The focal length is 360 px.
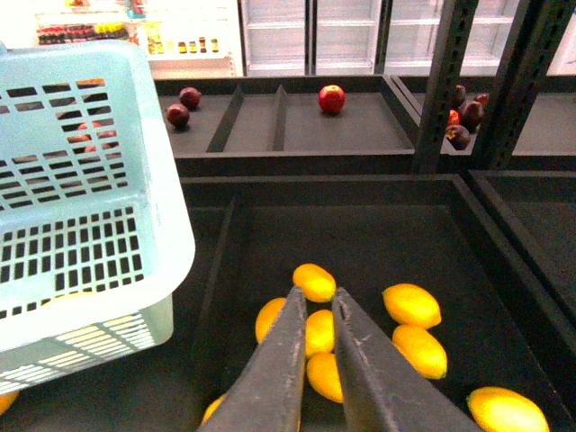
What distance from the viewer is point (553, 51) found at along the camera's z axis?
26.43 inches

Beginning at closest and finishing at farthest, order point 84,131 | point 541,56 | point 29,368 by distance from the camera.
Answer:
point 29,368 → point 84,131 → point 541,56

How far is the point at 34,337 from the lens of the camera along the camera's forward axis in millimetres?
179

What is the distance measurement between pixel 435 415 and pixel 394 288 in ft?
1.847

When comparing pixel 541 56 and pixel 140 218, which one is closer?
pixel 140 218

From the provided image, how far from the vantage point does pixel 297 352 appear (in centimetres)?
7.3

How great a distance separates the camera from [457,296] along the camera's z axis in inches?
24.62

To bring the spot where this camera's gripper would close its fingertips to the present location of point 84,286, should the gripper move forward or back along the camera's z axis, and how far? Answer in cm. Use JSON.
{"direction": "forward", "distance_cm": 29.4}

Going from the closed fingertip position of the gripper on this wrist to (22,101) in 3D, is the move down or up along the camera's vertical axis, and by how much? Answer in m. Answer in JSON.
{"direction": "up", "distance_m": 0.138}

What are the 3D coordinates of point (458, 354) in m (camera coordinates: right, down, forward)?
(0.253, 0.199, 0.529)

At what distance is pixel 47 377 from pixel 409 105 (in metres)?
1.201

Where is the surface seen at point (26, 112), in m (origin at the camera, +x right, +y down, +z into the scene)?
(-0.261, -0.107, 0.354)

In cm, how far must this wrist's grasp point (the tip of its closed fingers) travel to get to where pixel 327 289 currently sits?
51.4

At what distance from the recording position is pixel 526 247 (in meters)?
0.618

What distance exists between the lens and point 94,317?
0.188 metres

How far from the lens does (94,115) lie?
1.247ft

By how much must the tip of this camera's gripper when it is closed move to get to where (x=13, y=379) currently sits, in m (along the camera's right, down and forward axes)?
(-0.222, 0.102, 0.177)

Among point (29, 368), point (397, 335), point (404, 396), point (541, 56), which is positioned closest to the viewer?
point (404, 396)

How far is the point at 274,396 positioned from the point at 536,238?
85.1 centimetres

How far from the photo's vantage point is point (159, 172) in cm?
25.1

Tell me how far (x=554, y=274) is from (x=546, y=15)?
453mm

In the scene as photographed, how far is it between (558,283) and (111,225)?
0.658 metres

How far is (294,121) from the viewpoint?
125.8 cm

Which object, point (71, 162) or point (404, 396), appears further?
point (71, 162)

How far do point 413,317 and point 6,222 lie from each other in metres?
0.564

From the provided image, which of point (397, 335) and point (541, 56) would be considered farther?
point (541, 56)

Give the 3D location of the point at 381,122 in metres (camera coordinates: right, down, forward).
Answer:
(0.318, -0.334, 1.228)
